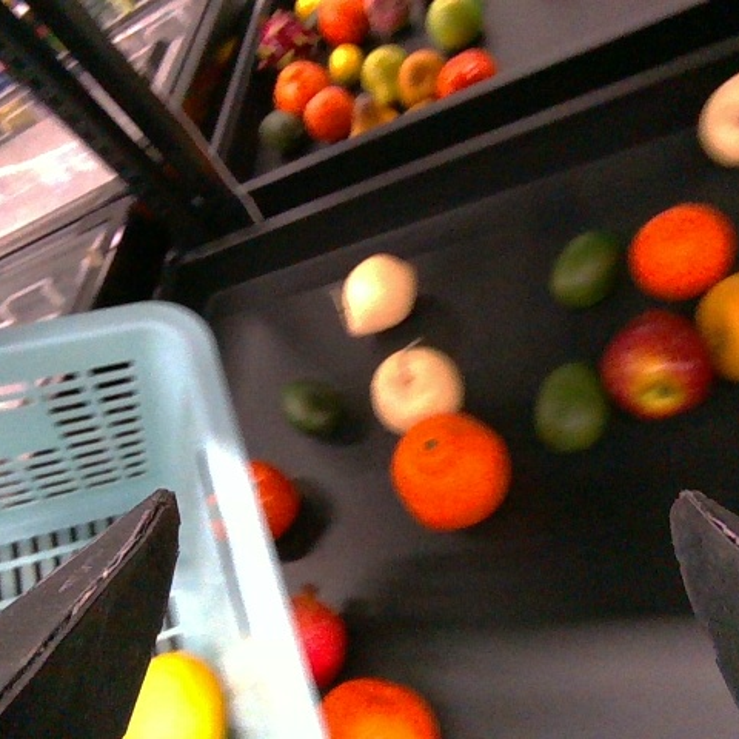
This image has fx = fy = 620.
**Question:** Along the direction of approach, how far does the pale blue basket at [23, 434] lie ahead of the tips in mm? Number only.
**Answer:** 225

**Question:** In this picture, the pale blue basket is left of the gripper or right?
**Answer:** left

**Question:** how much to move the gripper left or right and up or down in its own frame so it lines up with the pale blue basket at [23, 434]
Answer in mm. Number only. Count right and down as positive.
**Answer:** (-217, 146)

